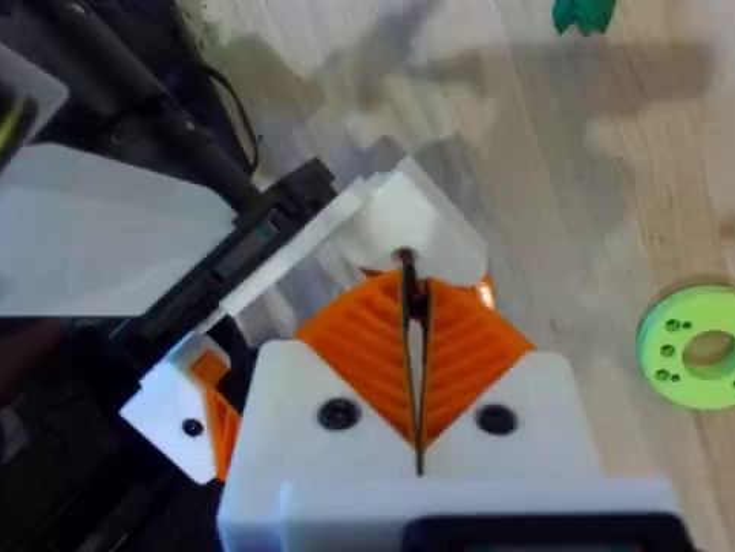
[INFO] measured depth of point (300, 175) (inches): 8
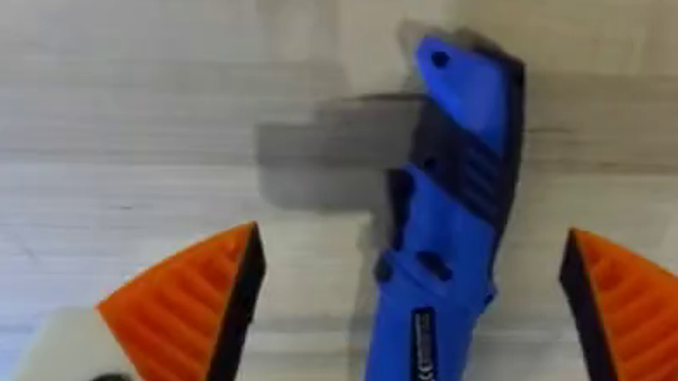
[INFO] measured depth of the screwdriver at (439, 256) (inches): 10
